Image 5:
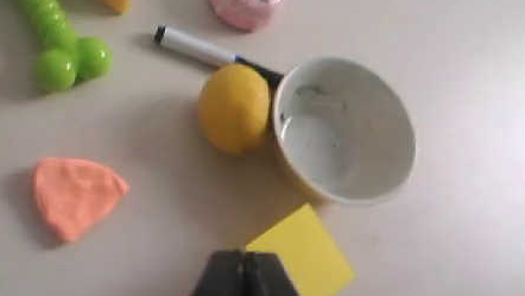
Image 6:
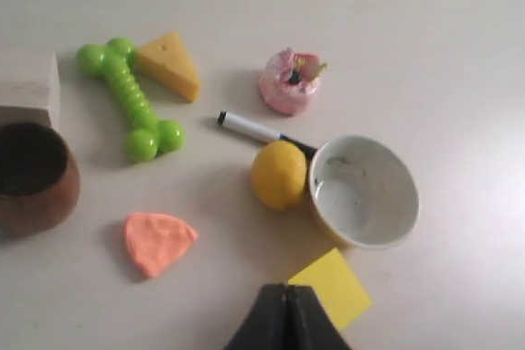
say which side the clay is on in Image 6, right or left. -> left
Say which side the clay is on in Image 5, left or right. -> left
